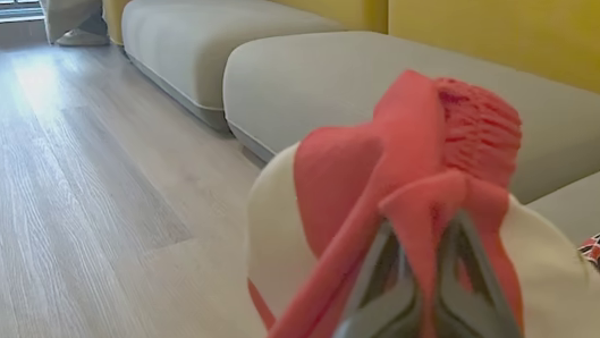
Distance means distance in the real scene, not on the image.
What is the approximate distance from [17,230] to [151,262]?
0.378 metres

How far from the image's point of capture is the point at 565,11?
4.110ft

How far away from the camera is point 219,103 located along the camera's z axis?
6.173 feet

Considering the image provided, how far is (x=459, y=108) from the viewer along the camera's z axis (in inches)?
4.47

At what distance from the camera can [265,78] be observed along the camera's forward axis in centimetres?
150.6

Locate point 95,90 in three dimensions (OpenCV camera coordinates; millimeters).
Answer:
(-811, -326, 2521)

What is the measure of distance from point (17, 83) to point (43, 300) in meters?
1.711

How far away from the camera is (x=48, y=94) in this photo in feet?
8.136

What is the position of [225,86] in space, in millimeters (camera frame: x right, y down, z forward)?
(-212, -243, 1729)

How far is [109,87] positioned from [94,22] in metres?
0.787

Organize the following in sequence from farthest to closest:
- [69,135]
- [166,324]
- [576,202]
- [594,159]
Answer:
1. [69,135]
2. [166,324]
3. [594,159]
4. [576,202]

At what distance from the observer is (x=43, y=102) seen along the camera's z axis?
94.24 inches

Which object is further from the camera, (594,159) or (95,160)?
(95,160)

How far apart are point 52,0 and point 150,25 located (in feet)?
3.326

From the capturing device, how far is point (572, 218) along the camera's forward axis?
2.078 ft

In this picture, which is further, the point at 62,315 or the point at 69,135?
the point at 69,135

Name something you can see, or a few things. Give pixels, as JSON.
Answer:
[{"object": "cloth", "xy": [446, 150]}]

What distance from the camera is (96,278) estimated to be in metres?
1.255
